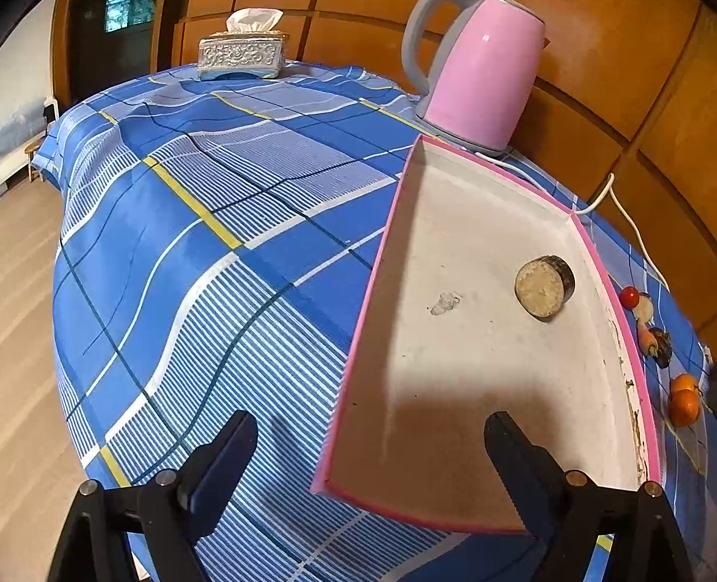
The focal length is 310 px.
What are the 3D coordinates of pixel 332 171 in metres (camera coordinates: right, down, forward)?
(-0.021, -0.098, 0.237)

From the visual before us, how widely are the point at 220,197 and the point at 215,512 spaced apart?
181 millimetres

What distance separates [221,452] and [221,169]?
0.21 meters

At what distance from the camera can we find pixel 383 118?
14.49 inches

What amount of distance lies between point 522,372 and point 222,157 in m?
0.27

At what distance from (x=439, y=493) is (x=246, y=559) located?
0.10 metres

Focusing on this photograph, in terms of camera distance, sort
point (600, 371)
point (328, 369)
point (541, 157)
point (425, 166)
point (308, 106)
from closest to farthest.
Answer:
point (328, 369) → point (600, 371) → point (425, 166) → point (308, 106) → point (541, 157)

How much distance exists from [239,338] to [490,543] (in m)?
0.15

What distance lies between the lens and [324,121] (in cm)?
32.6

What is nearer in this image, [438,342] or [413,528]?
[413,528]

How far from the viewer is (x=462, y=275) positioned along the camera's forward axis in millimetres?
183

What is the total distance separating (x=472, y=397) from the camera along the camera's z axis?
0.13 meters

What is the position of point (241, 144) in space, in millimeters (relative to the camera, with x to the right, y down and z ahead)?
(-108, -137, 246)

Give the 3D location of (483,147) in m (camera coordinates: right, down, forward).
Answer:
(0.166, -0.201, 0.362)

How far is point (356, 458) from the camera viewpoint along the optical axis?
0.10 meters

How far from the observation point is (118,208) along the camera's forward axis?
0.586 ft

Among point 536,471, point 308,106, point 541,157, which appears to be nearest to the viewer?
point 536,471

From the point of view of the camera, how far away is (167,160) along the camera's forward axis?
0.661ft

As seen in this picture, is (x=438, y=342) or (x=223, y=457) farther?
(x=438, y=342)

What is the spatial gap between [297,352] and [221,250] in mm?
74

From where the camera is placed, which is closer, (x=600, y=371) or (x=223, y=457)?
(x=223, y=457)

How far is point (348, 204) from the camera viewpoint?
0.21 m

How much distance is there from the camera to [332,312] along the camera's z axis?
14.3 cm
